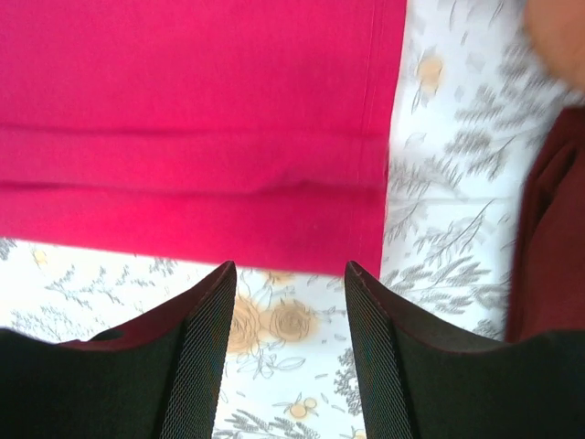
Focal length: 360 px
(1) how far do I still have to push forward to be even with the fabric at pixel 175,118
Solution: 11.6 centimetres
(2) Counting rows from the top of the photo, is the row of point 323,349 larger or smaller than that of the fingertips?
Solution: larger
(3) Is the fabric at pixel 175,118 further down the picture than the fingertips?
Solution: no
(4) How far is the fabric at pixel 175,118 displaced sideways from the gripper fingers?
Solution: left by 7.3 centimetres
